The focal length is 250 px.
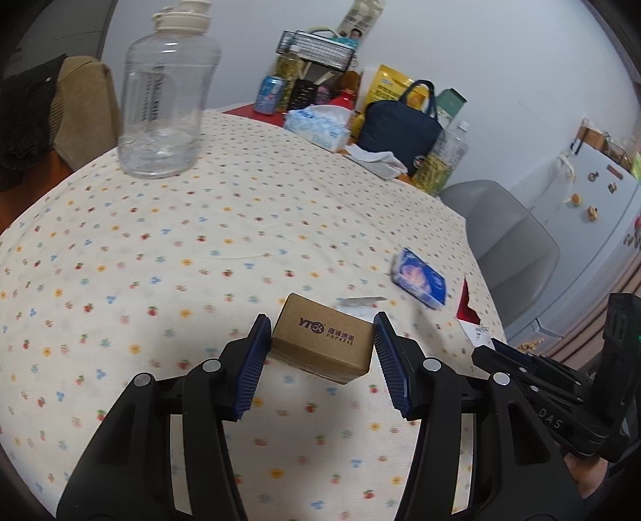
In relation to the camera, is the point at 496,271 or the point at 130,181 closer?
the point at 130,181

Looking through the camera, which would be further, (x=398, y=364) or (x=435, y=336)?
(x=435, y=336)

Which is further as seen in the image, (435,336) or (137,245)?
(435,336)

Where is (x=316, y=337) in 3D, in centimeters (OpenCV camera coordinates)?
(-0.2, 3.5, 10.4)

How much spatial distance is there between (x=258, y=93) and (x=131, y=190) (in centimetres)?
50.5

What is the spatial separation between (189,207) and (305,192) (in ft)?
0.544

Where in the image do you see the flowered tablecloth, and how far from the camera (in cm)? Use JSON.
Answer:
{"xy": [200, 249], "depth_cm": 20.4}

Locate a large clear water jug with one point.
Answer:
(166,100)

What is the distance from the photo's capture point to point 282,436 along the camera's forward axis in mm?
124

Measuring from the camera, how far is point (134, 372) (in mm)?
111

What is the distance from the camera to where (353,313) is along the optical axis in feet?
0.723

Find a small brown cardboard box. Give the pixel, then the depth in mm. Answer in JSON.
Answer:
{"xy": [323, 339], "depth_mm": 104}

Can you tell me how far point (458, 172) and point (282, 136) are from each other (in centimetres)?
85.6

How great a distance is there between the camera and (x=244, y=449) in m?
0.109

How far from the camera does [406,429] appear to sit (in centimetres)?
15.2

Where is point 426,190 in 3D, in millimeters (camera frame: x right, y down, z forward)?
(286, -177, 606)

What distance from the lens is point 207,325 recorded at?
0.159 metres

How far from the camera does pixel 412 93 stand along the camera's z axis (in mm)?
634

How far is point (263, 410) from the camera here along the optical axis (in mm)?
133

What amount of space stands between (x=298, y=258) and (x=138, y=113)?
254 mm
